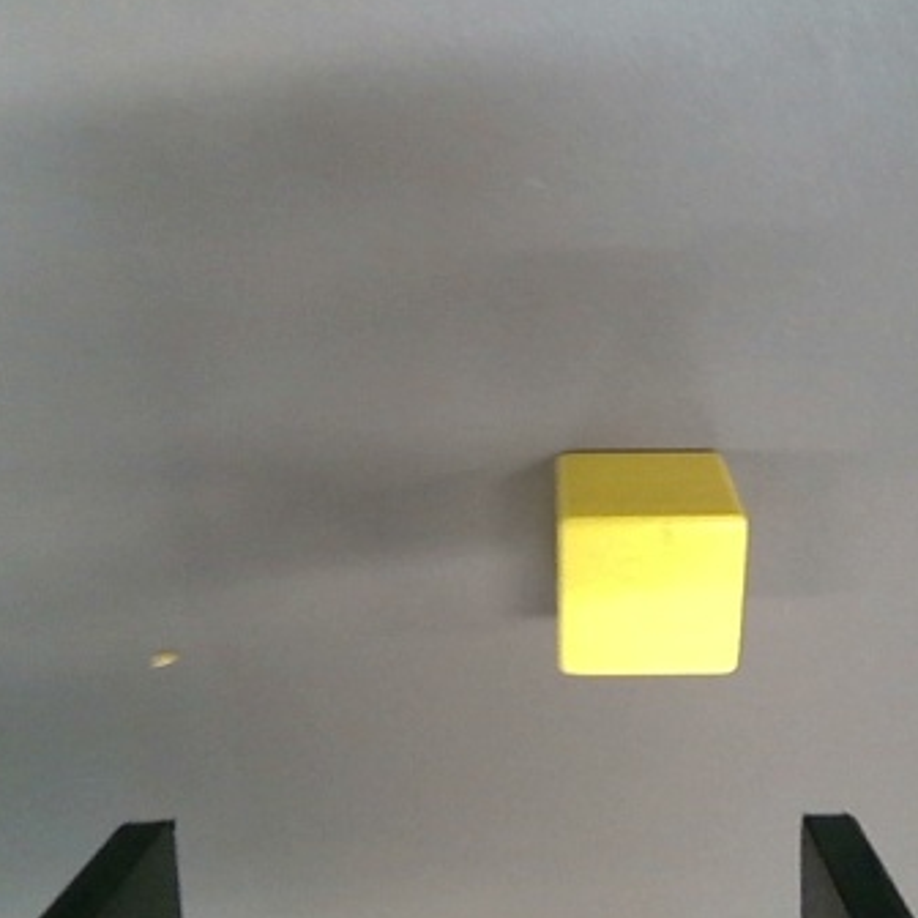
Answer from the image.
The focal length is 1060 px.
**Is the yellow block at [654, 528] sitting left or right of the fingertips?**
right

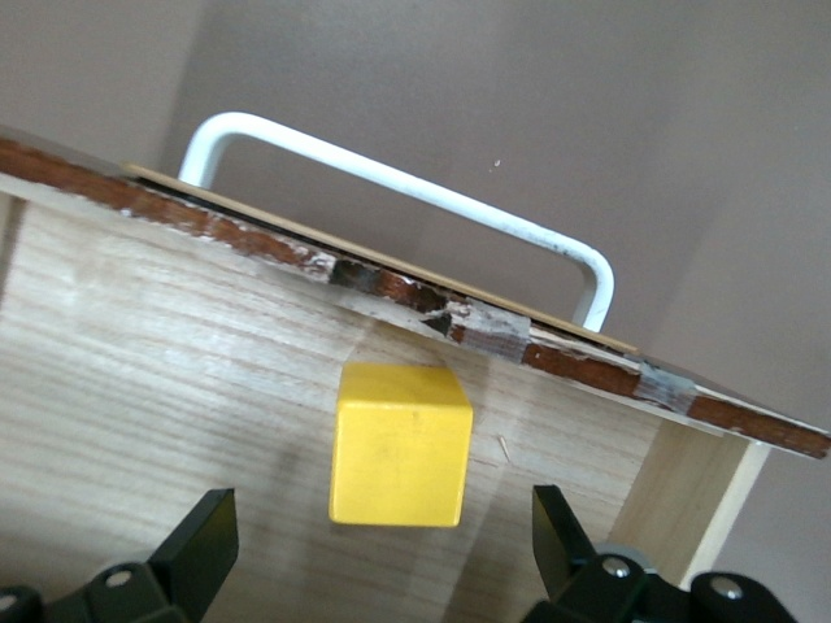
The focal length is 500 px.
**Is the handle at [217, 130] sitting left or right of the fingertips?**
left

